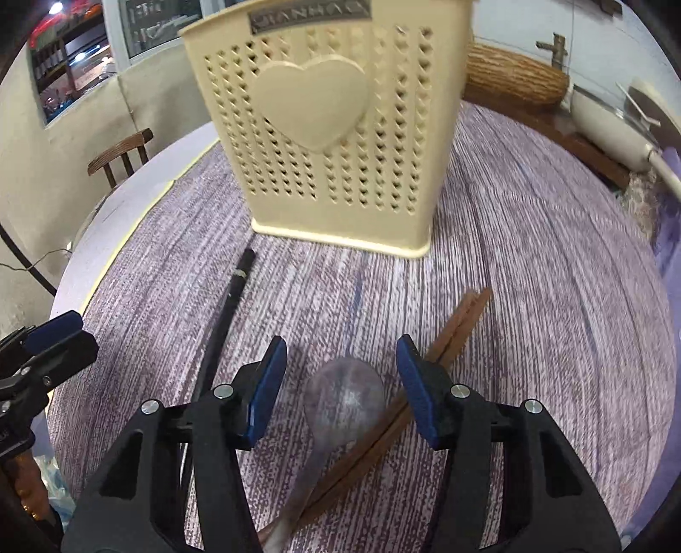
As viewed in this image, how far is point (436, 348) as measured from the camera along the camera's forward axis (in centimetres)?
12.1

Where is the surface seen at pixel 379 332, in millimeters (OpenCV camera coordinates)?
(20, 30, 133)

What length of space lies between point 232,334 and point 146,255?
13.2 centimetres

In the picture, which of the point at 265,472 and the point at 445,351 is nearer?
the point at 265,472

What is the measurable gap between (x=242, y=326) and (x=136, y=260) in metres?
0.142

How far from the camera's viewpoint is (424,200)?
5.00 inches

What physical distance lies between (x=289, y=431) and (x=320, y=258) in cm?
10.4

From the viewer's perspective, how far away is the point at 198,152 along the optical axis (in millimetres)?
306

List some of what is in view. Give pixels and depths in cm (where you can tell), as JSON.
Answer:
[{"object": "woven basket", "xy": [515, 81], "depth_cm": 37.0}, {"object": "pan", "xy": [613, 123]}, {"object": "black chopstick", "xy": [226, 315], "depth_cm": 14.2}, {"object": "cream perforated utensil holder", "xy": [341, 141], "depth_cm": 11.2}, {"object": "metal spoon", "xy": [345, 400], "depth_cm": 11.1}]

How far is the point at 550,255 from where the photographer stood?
15.4 cm

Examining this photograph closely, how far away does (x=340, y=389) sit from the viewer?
11.4 centimetres

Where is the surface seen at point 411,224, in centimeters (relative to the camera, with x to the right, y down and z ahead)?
(3.9, -2.8, 14.2)

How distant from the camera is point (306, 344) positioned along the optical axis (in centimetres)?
13.2

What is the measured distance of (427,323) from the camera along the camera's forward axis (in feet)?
0.439

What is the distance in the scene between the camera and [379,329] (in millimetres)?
135

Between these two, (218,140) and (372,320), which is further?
(218,140)

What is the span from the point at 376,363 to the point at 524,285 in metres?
0.110

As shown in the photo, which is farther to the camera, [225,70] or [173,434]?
[225,70]
